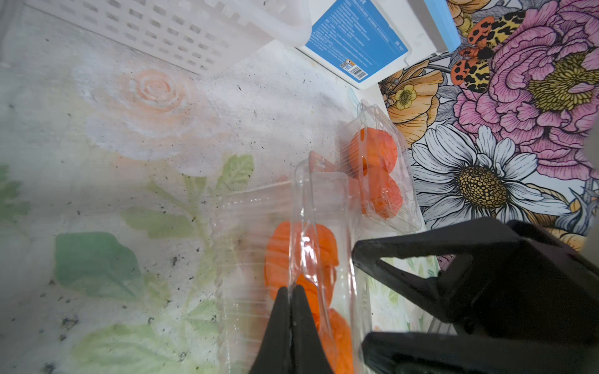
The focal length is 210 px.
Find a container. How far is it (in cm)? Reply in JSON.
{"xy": [244, 229], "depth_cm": 18.7}
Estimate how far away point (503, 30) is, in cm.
46.2
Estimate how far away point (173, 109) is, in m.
0.175
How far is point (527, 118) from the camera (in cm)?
44.4
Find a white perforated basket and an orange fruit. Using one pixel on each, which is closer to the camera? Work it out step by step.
White perforated basket: pixel (198, 34), depth ≈ 14.6 cm
Orange fruit: pixel (381, 147), depth ≈ 30.4 cm
Compare the depths: 14.6 < 30.4
Closer: white perforated basket
